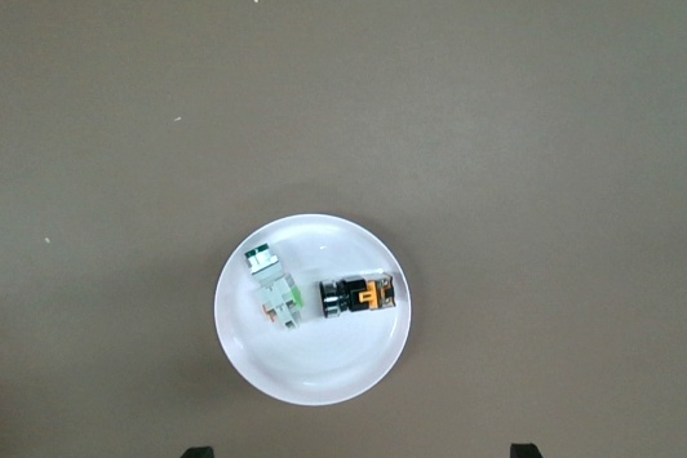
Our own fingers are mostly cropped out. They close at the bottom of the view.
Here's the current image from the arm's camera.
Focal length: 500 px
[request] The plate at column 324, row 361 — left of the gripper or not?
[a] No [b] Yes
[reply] [b] Yes
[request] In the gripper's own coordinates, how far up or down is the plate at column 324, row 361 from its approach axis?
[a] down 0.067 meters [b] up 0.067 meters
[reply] [a] down 0.067 meters
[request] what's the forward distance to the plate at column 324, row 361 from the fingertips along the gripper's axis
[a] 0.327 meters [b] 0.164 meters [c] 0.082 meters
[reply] [a] 0.327 meters
